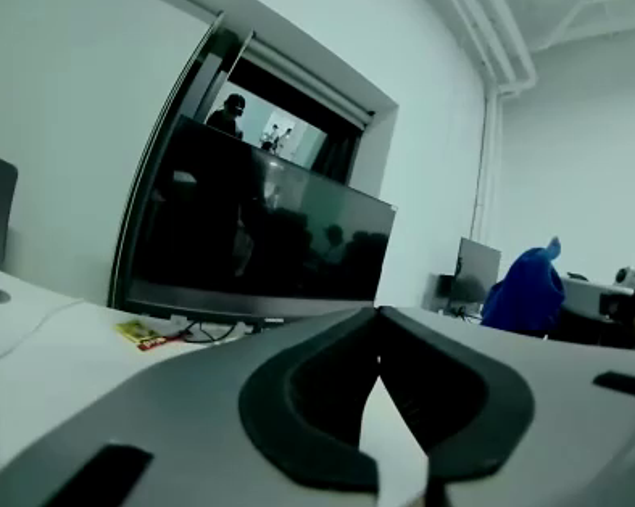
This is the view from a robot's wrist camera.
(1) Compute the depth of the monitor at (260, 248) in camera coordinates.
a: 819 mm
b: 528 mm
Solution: b
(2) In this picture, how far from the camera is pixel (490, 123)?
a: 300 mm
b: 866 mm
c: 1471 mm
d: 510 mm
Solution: c
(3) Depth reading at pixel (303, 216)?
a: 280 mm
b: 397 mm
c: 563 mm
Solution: c
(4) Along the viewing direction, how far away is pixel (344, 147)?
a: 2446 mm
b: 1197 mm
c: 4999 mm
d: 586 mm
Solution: b
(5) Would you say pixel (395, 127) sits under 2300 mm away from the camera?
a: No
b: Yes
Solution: b
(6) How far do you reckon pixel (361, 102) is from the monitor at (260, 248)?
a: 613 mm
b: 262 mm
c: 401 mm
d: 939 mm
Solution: d
